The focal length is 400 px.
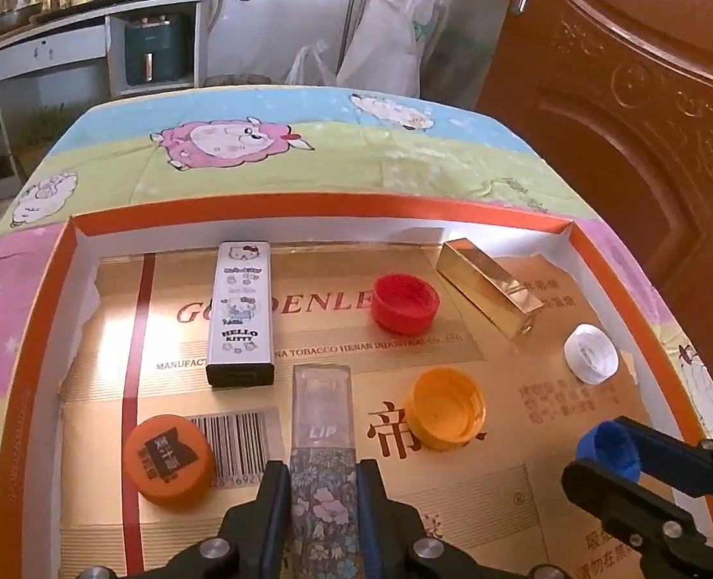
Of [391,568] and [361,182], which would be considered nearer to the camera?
[391,568]

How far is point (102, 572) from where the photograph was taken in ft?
0.173

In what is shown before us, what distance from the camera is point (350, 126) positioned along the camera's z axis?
0.358 metres

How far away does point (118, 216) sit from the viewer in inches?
6.52

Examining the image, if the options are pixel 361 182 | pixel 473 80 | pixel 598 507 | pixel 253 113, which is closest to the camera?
pixel 598 507

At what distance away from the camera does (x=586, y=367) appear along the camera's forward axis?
17.1cm

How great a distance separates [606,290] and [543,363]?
0.279ft

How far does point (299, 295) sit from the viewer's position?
0.183m

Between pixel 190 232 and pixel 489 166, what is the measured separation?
0.954 feet

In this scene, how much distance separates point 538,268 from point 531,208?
4.18 inches

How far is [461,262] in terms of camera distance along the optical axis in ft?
0.659

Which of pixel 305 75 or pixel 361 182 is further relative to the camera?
pixel 305 75

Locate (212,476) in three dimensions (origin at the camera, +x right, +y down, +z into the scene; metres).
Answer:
(-0.047, 0.059, 0.112)

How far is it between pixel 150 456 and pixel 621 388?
225mm

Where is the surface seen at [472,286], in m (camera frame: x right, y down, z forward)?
(0.059, -0.003, 0.198)

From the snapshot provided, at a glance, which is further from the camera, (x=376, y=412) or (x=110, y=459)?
(x=376, y=412)

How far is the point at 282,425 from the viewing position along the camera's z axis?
0.438 feet

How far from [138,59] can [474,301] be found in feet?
5.220

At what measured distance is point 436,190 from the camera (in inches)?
11.55

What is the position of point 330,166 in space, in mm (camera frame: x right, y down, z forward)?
(-18, -93, 288)

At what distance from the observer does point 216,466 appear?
0.387ft

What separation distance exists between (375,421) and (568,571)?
0.104 meters

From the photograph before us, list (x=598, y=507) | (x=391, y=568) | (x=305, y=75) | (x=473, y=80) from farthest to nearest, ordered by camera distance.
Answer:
1. (x=473, y=80)
2. (x=305, y=75)
3. (x=598, y=507)
4. (x=391, y=568)
